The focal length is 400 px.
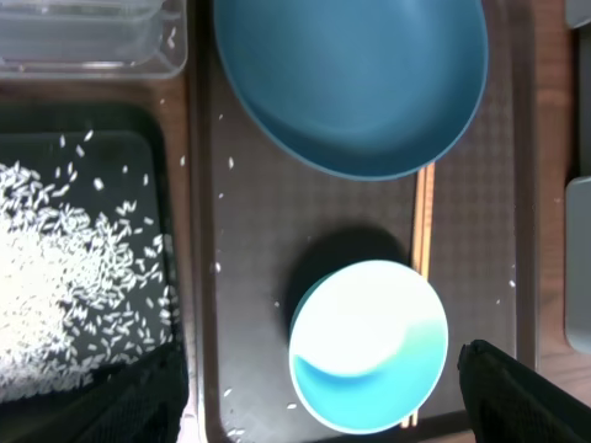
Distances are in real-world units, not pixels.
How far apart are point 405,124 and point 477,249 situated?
0.131 metres

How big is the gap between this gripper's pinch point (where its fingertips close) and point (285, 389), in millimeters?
231

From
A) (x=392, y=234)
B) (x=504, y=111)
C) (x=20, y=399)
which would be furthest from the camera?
(x=504, y=111)

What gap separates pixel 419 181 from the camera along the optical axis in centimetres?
33.1

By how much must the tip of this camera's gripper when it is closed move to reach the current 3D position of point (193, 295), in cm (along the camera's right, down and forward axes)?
(-7.6, 1.8, 19.0)

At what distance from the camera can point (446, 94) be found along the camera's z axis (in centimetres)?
30.9

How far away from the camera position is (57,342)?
0.265 metres

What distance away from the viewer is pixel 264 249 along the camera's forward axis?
29.9cm

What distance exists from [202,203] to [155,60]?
101 millimetres

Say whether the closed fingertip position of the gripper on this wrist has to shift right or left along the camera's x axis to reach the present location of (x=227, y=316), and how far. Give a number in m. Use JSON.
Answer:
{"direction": "left", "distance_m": 0.054}

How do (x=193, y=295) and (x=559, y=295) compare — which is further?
(x=559, y=295)

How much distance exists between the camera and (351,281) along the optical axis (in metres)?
0.311

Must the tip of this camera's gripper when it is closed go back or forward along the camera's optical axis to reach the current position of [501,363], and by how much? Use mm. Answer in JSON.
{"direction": "back", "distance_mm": 21}

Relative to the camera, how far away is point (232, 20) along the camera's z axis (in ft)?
0.897

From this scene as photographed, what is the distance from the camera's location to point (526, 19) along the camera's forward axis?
36.0 cm

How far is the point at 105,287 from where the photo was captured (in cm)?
27.2

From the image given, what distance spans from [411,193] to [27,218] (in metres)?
0.276

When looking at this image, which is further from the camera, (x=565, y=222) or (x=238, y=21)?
(x=565, y=222)

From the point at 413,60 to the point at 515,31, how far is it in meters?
0.121

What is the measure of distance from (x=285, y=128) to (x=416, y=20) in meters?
0.144

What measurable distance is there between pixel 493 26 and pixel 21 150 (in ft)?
1.270

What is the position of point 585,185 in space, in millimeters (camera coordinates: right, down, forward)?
(272, -34, 357)

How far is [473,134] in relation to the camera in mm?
347

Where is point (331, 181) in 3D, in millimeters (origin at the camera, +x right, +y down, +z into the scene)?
(29, -31, 312)

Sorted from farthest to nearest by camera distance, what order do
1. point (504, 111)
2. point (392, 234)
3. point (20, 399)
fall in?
1. point (504, 111)
2. point (392, 234)
3. point (20, 399)

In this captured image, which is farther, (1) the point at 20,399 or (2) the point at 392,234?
(2) the point at 392,234

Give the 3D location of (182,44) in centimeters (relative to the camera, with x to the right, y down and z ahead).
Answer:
(-7.7, -12.1, 27.8)
